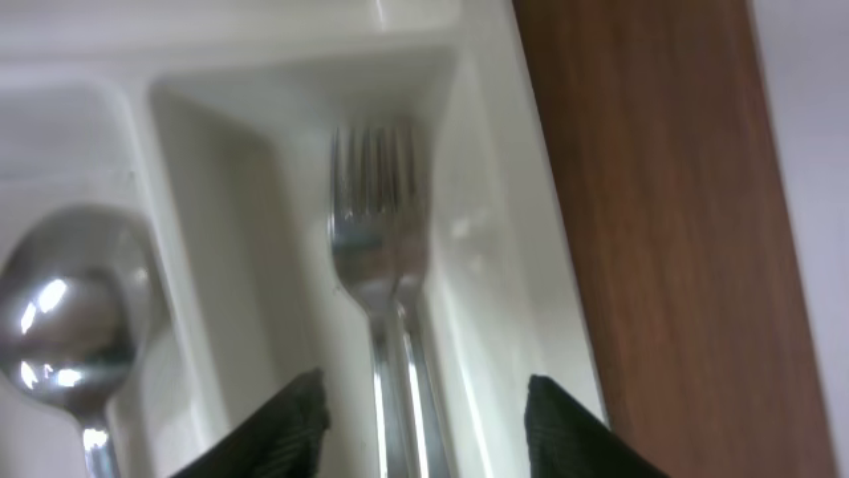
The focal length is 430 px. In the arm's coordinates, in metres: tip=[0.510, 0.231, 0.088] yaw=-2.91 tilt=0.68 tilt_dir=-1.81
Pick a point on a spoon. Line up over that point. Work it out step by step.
Spoon: pixel (77, 296)
Where the gripper would land: (346, 356)
Offset right in the image: about -0.094 m
Offset up in the image: about 0.022 m
Image right, in the arm's axes = (cos(yaw), sin(yaw)) = (cos(-2.91), sin(-2.91)) = (-0.973, -0.230)
Image up, in the arm's axes = (-sin(yaw), cos(yaw)) = (0.230, -0.973)
Move = offset right * image right + offset up * image up = -0.094 * (-0.973, -0.230) + 0.022 * (0.230, -0.973) = (0.097, 0.000) m
Goal = tip + move = (0.510, 0.231) + (0.097, 0.000) = (0.607, 0.231) m
Distance to move = sqrt(0.097^2 + 0.000^2) = 0.097 m
Already lined up (within 0.02 m)? 0.097 >= 0.02, so no
